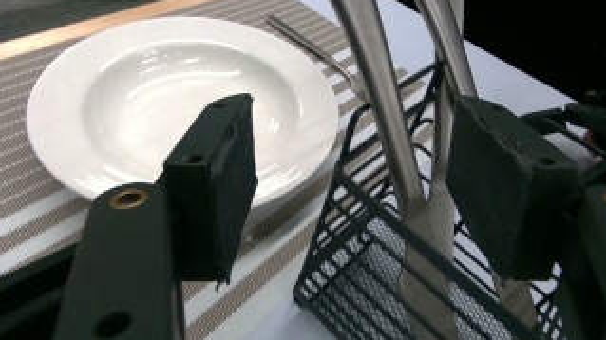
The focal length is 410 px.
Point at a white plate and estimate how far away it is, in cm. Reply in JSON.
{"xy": [124, 90], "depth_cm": 31.8}
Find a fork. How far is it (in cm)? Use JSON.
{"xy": [280, 23], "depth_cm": 45.1}
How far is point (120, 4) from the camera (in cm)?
158.3
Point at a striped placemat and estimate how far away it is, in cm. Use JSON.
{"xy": [2, 215], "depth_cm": 24.4}
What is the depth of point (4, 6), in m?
1.431
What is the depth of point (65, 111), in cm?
27.1
